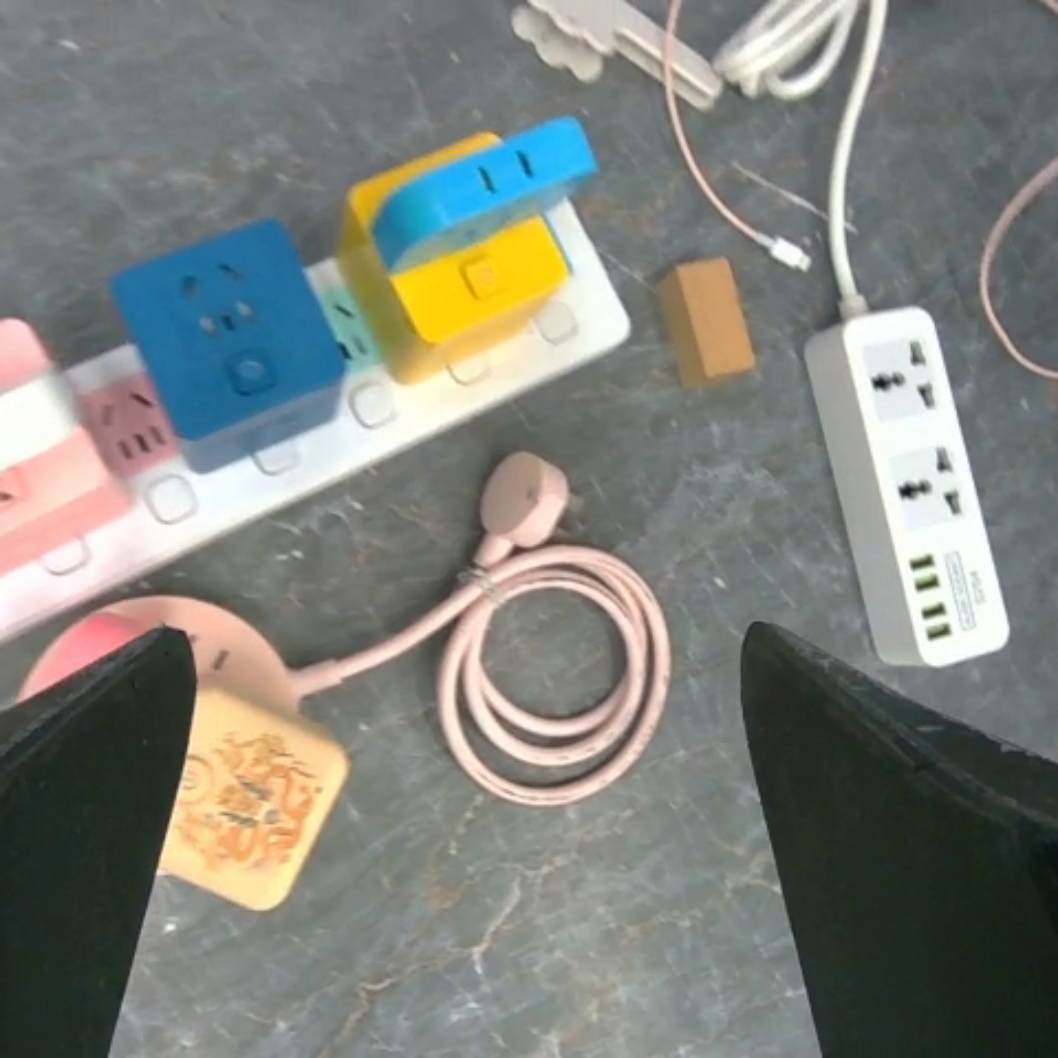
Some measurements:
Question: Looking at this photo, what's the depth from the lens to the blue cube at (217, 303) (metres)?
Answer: 0.302 metres

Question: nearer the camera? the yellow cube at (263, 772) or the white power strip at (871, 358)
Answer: the yellow cube

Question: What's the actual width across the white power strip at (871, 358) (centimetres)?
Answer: 5.7 centimetres

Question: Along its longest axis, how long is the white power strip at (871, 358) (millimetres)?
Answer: 157 millimetres

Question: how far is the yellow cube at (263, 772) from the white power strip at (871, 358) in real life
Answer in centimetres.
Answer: 31.0 centimetres

